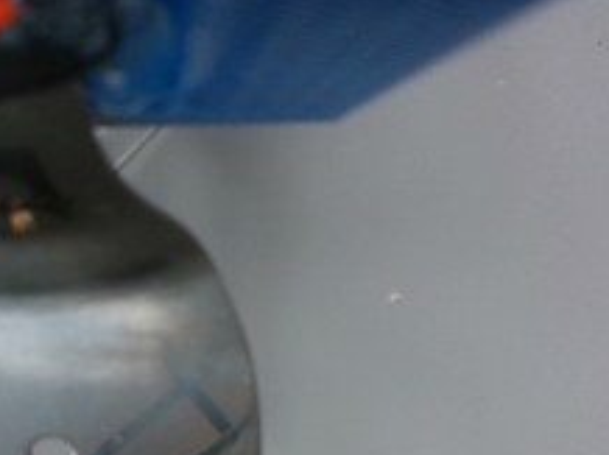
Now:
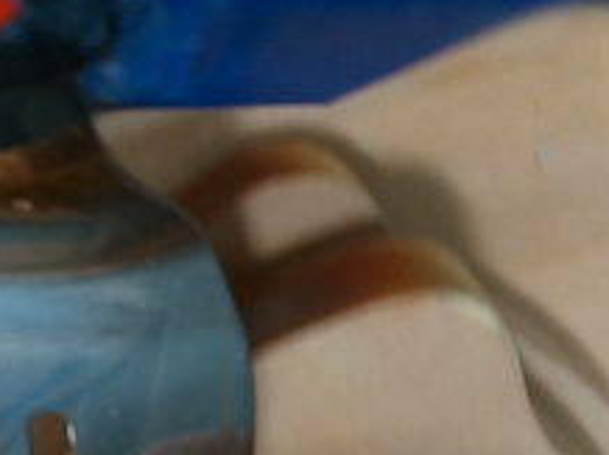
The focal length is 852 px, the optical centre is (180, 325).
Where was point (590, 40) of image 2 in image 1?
out of view
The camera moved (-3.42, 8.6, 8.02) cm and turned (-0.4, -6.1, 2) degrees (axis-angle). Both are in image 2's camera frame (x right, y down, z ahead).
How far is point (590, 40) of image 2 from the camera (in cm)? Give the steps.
Match in image 1: out of view, so can't triangulate
Depth ≈ 11.0 cm
